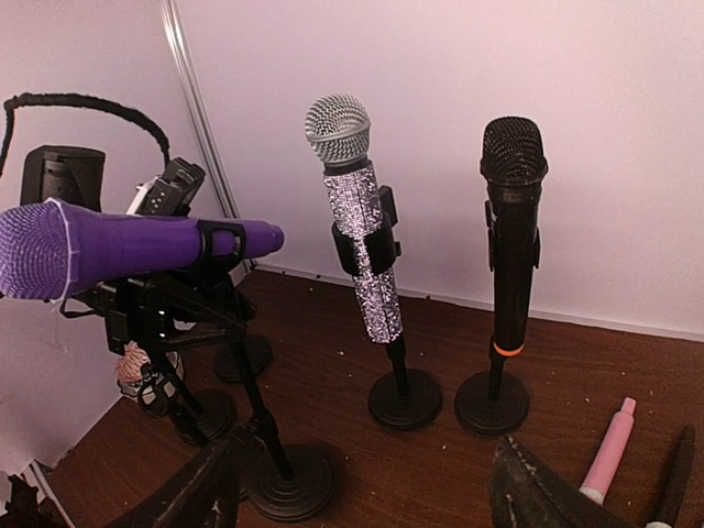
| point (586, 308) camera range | 588 mm |
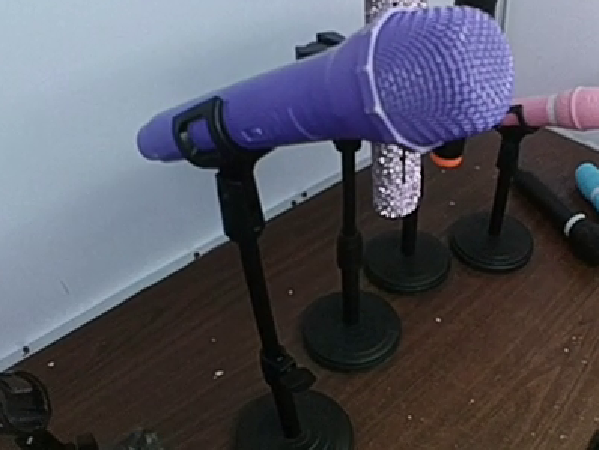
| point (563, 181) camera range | 736 mm |
